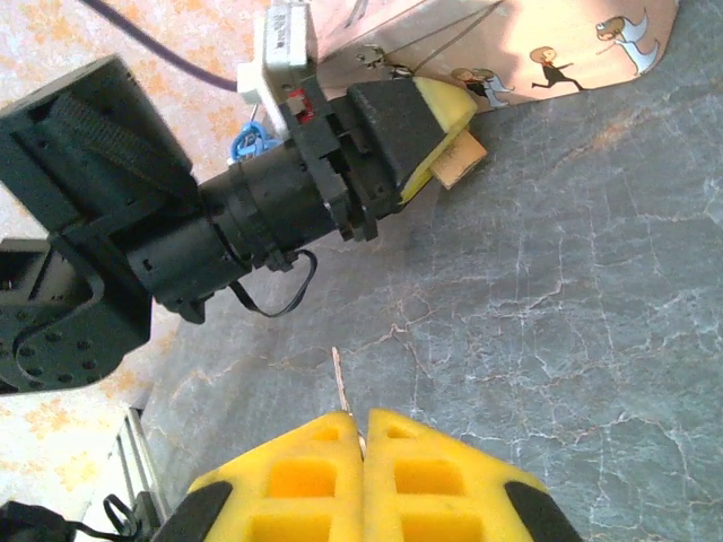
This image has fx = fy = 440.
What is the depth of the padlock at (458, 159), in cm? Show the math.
Real size ≈ 3.1 cm
Edge pixels: (438, 179), (477, 141)
Apparent size = √((477 − 438)² + (179 − 141)²) = 54 px
Depth = focal length × real size / apparent size = 440 × 3.1 / 54 = 25.3 cm
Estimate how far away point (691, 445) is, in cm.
13.9
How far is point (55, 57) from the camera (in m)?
0.57
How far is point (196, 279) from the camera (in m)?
0.23
